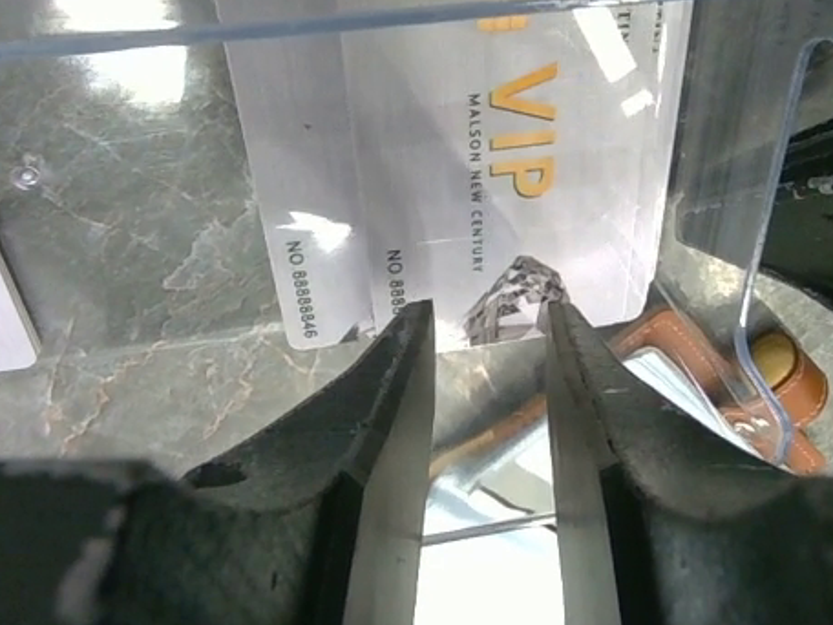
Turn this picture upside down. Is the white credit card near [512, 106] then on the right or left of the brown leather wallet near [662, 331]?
Right
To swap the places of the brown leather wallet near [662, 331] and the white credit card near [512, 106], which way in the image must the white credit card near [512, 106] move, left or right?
Right
